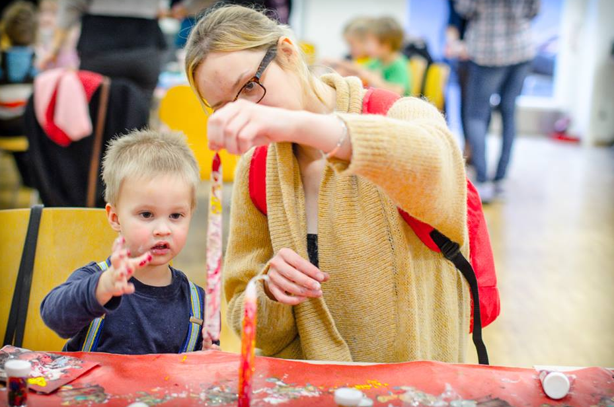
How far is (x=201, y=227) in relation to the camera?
13.2ft

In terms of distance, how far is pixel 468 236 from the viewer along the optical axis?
1318 millimetres

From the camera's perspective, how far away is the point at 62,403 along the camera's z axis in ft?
3.00

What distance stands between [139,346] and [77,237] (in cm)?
31

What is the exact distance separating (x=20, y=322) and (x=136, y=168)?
41 centimetres

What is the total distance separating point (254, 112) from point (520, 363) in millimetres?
1835

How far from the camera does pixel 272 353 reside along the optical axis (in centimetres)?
142

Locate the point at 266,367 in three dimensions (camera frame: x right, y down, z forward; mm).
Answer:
(-61, 243, 1056)

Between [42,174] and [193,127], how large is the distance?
0.69 metres

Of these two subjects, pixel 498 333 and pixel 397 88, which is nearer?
pixel 498 333

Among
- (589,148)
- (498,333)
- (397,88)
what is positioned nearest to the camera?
(498,333)

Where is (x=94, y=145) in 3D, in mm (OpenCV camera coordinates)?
(-918, -253, 3069)

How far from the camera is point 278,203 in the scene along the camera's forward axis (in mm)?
1342

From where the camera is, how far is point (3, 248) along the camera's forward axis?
1.41 meters

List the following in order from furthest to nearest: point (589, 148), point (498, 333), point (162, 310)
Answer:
1. point (589, 148)
2. point (498, 333)
3. point (162, 310)

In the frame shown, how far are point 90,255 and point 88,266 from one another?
158 mm

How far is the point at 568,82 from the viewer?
9.18 m

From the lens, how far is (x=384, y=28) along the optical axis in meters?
4.62

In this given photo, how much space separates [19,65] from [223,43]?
3.50 metres

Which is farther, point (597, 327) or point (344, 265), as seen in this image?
point (597, 327)

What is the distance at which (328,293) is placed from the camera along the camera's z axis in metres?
1.35

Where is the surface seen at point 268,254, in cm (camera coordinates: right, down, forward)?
(-8, 10, 142)

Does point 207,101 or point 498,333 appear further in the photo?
point 498,333
